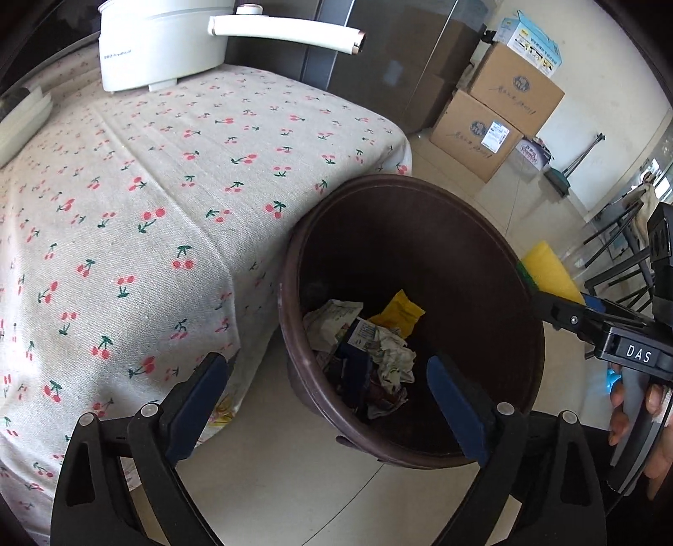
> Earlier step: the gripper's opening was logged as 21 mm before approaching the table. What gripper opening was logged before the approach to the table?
The logged gripper opening was 21 mm.
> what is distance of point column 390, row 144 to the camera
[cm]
The photo places point column 390, row 144 at a depth of 22.6 centimeters.
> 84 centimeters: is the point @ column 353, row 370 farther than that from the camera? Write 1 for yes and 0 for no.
0
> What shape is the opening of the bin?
The bin's opening is round.
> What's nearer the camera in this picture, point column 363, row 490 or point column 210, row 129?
Of point column 363, row 490 and point column 210, row 129, the one in front from the camera's view is point column 210, row 129.
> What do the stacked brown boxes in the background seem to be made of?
They seem to be made of cardboard.
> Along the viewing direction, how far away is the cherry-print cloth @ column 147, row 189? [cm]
The cherry-print cloth @ column 147, row 189 appears at a camera distance of 12.4 centimeters.
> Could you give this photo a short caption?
A gripper with dark jaws reaches toward a trash bin beside a cloth-covered table.
